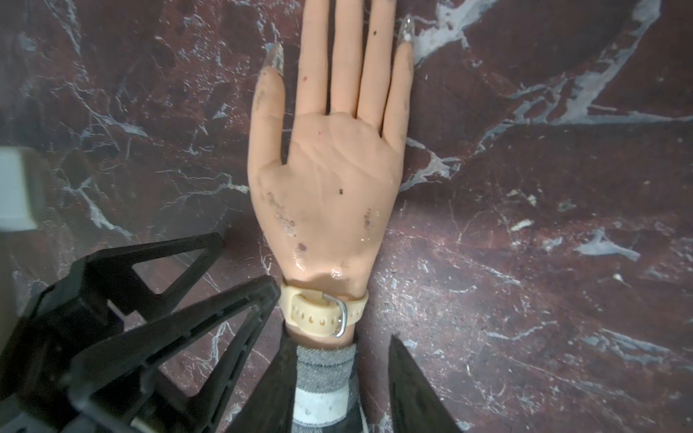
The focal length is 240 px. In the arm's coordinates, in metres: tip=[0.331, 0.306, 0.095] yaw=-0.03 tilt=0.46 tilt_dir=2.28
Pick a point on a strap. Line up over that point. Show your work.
Strap: at (311, 310)
Spot straight below the gripper: (379, 275)
Offset right in the picture: about -0.028 m
Offset up in the picture: about -0.005 m
Picture right, in the arm's axes = (cos(yaw), sin(yaw)) = (cos(-0.03), sin(-0.03)) = (1.000, -0.030)
Picture up, in the arm's axes = (-sin(yaw), cos(yaw)) = (0.030, 1.000)
Move = offset right * picture right + offset up * picture up = -0.028 * (1.000, -0.030) + (-0.005) * (0.030, 1.000) = (-0.028, -0.004) m
Target = tip + move = (0.331, 0.306) + (-0.028, -0.004) = (0.303, 0.302) m
Length of the move = sqrt((-0.028)^2 + (-0.004)^2) = 0.028 m
Lined up already (within 0.02 m)? 0.028 >= 0.02, so no
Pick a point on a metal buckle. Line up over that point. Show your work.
Metal buckle: at (338, 301)
Spot straight below the gripper: (379, 275)
Offset right in the picture: about -0.015 m
Offset up in the picture: about 0.000 m
Picture right, in the arm's axes = (cos(yaw), sin(yaw)) = (cos(-0.03), sin(-0.03)) = (1.000, -0.030)
Picture up, in the arm's axes = (-sin(yaw), cos(yaw)) = (0.030, 1.000)
Move = offset right * picture right + offset up * picture up = -0.015 * (1.000, -0.030) + 0.000 * (0.030, 1.000) = (-0.015, 0.000) m
Target = tip + move = (0.331, 0.306) + (-0.015, 0.000) = (0.316, 0.306) m
Length of the move = sqrt((-0.015)^2 + 0.000^2) = 0.015 m
Lined up already (within 0.02 m)? 0.015 < 0.02, so yes
